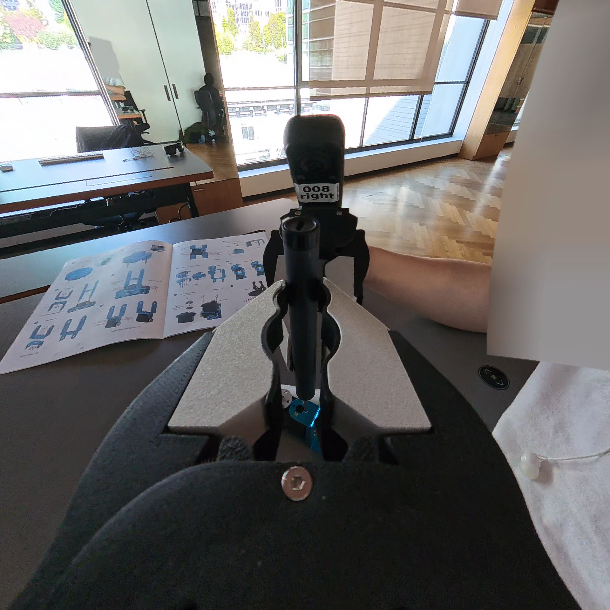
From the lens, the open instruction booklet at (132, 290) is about 43.7 centimeters away.
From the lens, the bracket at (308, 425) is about 23.6 centimeters away.
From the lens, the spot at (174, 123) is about 294.8 centimeters away.
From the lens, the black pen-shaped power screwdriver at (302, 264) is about 11.5 centimeters away.
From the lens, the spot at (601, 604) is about 14.7 centimeters away.
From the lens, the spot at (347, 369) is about 7.9 centimeters away.
